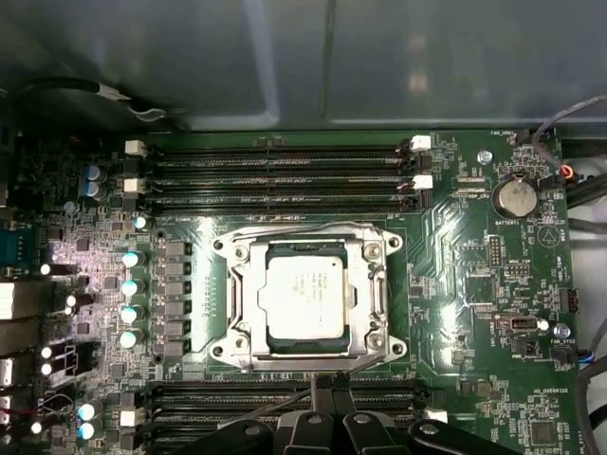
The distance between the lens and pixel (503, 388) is 19 centimeters.
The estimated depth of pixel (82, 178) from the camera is 21 centimeters.
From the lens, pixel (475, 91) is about 17 centimeters away.
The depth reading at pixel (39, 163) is 21 centimeters.
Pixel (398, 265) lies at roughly 20 centimeters from the camera.
